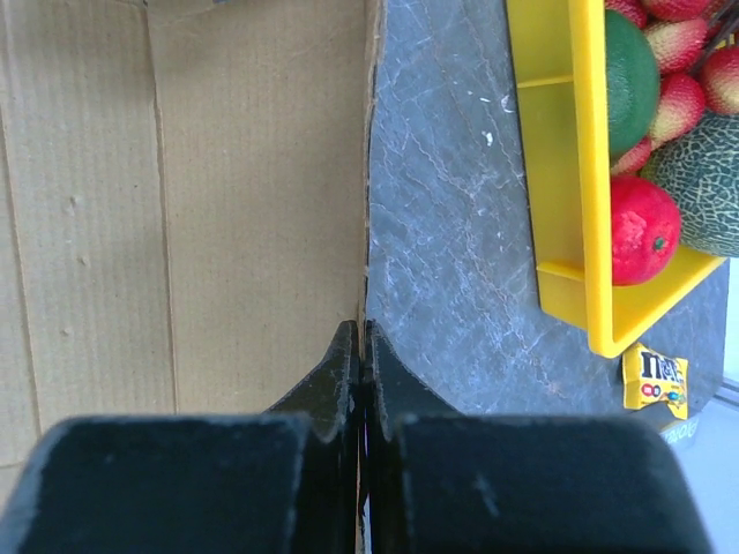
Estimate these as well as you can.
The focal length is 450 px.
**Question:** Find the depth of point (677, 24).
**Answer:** 25.9 cm

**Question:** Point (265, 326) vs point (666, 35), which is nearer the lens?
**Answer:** Point (265, 326)

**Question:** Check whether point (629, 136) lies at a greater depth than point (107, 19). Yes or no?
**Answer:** Yes

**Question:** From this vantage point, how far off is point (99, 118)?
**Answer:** 17.3 cm

